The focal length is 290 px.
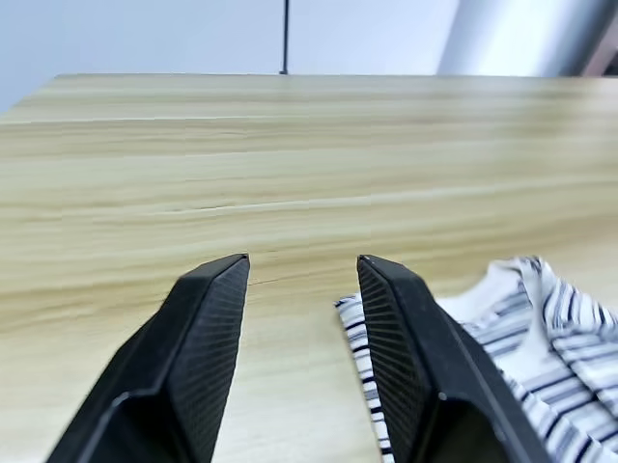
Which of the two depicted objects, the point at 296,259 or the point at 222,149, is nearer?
the point at 296,259

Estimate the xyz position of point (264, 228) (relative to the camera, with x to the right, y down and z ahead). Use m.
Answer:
(-0.049, -0.020, 0.299)

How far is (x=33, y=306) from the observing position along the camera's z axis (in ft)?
0.717

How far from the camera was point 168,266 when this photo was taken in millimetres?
255

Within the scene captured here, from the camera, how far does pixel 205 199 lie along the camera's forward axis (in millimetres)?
329

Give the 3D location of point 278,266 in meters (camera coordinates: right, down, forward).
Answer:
(-0.030, 0.017, 0.262)

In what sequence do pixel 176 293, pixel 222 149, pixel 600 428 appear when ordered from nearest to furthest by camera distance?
pixel 176 293, pixel 600 428, pixel 222 149

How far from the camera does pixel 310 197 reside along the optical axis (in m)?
0.343

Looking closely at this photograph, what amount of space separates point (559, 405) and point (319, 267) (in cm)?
18.9

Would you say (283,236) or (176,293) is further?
(283,236)

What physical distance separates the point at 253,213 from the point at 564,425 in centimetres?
29.6

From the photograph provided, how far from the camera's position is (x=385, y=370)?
0.070 meters

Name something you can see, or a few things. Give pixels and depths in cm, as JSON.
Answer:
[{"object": "cream collar", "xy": [488, 288], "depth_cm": 24.8}]

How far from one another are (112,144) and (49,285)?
0.862ft

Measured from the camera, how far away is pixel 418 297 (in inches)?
2.64

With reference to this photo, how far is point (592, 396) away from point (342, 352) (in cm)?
16.4

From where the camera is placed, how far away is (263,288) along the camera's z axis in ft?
0.796

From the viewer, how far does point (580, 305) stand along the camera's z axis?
0.238 meters
